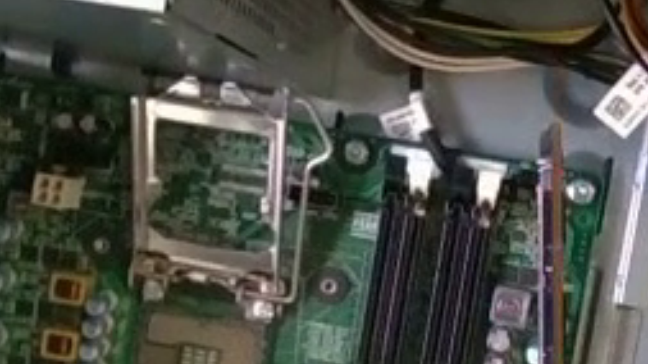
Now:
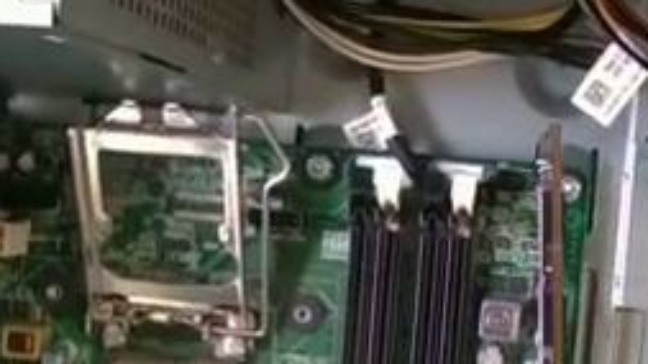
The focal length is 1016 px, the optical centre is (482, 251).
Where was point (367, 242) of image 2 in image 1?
[395, 224]
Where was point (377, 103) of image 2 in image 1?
[415, 98]
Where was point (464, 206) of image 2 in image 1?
[488, 199]
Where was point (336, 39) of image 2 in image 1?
[383, 37]
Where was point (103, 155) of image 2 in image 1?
[160, 123]
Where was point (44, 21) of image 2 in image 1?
[157, 7]
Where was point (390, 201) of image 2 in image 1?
[420, 189]
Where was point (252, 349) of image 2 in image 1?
[279, 314]
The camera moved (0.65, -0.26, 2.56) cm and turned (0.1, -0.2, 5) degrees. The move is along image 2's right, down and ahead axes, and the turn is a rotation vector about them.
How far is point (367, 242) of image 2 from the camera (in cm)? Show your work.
Match in image 1: (395, 224)
Lens distortion: small
Without the rotation = (395, 224) rotated by (-0.1, 0.2, -5) degrees = (397, 233)
Disparity in x = 397 - 367 = 30 px
Pixels from centre = 397 - 482 = -85 px
Depth = (focal length * move right - pixels from centre * move ahead) / disparity = (1016 * 0.65 - (-85) * 2.56) / 30 = (660.4 - (-217.6)) / 30 = 878 / 30 = 29.3 cm
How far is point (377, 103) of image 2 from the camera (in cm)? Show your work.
Match in image 1: (415, 98)
Lens distortion: small
Without the rotation = (415, 98) rotated by (-0.1, 0.2, -5) degrees = (406, 106)
Disparity in x = 406 - 377 = 29 px
Pixels from centre = 406 - 482 = -76 px
Depth = (focal length * move right - pixels from centre * move ahead) / disparity = (1016 * 0.65 - (-76) * 2.56) / 29 = (660.4 - (-194.56)) / 29 = 854.96 / 29 = 29.5 cm
